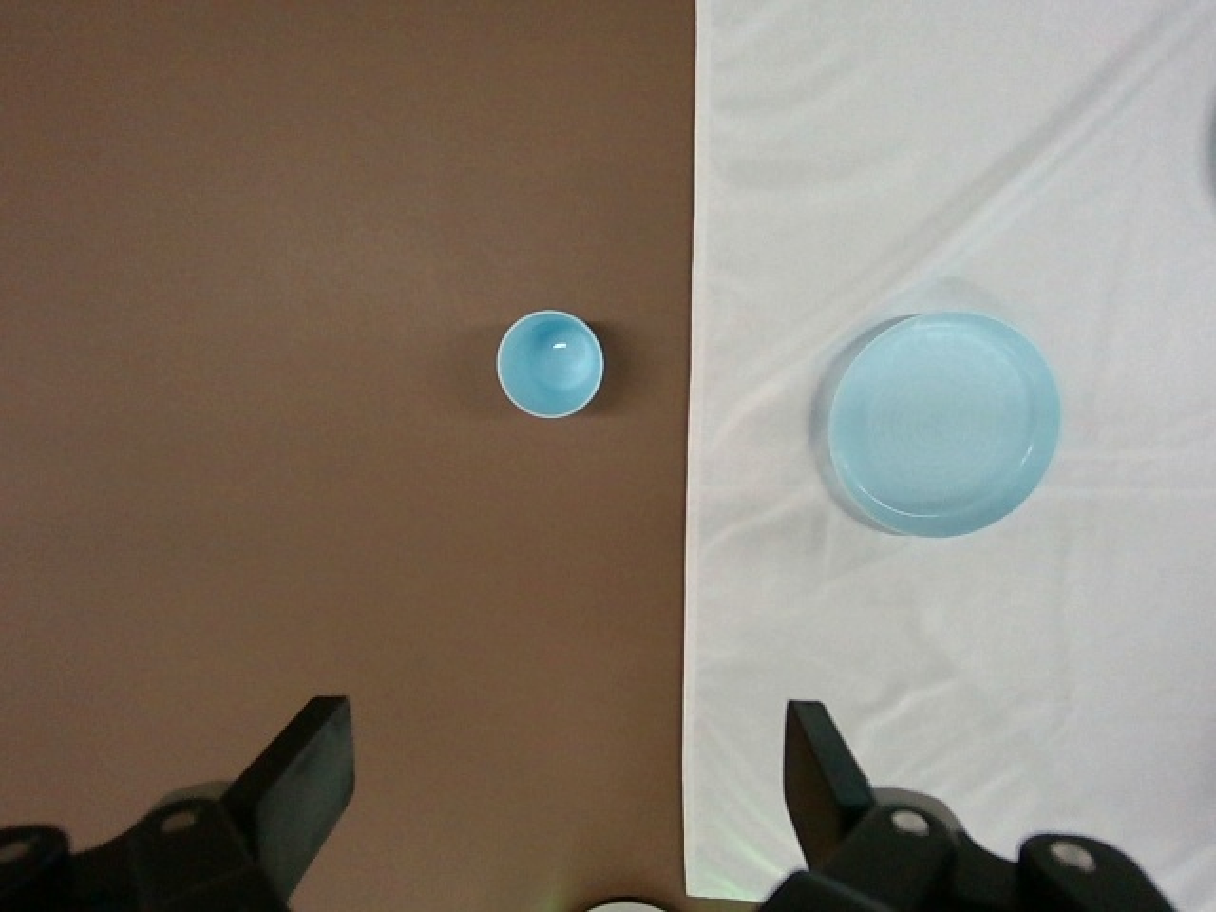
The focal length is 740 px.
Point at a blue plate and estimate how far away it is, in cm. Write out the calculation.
Pixel: (943, 420)
Edges: (814, 424), (1059, 424)
Size in pixels = 1059 - 814 = 245 px
Physical size ≈ 19.7 cm
Distance from the camera = focal length * physical size / size in pixels = 740 * 19.7 / 245 = 59.5 cm
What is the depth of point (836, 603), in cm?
63.3
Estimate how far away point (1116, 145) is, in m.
0.558
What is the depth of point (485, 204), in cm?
58.4
